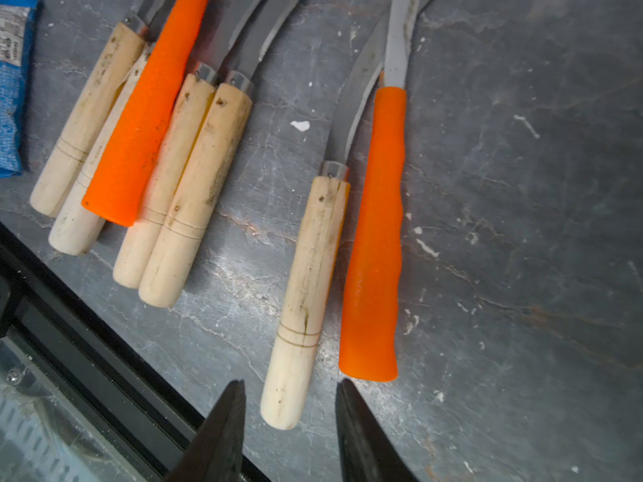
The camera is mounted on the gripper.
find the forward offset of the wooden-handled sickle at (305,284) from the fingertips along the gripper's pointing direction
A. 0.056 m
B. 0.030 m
A. 0.056 m
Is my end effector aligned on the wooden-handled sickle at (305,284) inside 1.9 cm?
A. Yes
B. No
A. Yes
